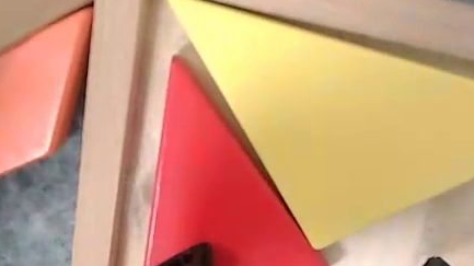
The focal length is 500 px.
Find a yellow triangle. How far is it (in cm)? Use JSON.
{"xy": [361, 133], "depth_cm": 11.8}
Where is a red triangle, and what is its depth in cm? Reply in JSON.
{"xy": [212, 198], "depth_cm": 12.8}
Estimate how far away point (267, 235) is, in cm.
13.1
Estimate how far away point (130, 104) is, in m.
0.121
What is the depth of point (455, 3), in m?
0.102
